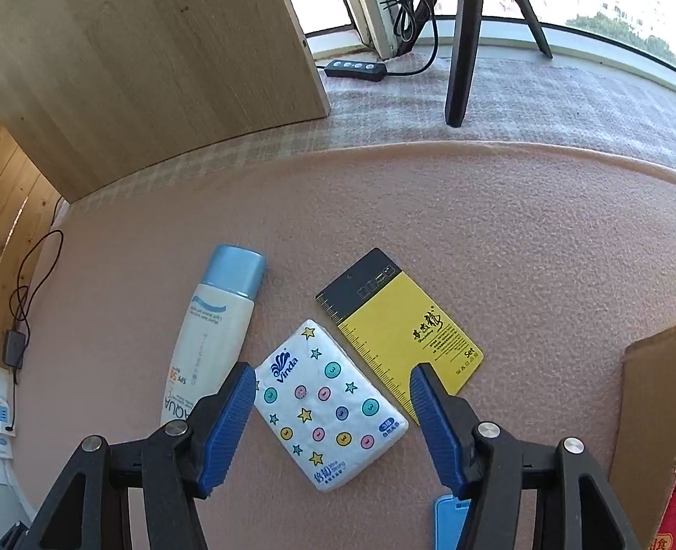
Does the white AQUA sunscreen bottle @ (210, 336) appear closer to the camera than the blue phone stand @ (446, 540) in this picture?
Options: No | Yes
No
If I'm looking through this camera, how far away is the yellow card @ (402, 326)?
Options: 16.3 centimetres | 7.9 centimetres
16.3 centimetres
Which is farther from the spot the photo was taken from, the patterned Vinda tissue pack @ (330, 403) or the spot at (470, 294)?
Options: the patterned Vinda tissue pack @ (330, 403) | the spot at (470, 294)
the spot at (470, 294)
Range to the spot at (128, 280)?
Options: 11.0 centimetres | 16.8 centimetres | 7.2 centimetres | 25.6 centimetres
25.6 centimetres
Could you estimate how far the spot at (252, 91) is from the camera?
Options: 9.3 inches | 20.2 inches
9.3 inches
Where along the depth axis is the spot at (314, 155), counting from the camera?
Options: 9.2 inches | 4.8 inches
9.2 inches
